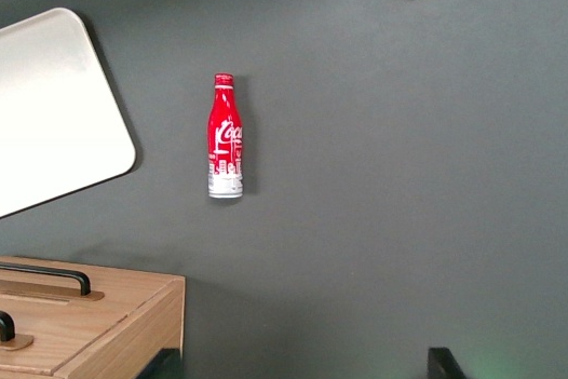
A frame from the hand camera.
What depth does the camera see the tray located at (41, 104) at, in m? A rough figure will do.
Approximately 0.66 metres.
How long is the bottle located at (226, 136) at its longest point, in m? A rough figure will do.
Estimated 0.18 metres.
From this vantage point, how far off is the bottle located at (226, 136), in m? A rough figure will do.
The camera is 0.61 metres from the bottle located at (226, 136).
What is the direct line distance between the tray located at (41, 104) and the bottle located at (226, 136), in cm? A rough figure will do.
Just about 32 centimetres.
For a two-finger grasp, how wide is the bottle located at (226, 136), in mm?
50 millimetres, roughly.
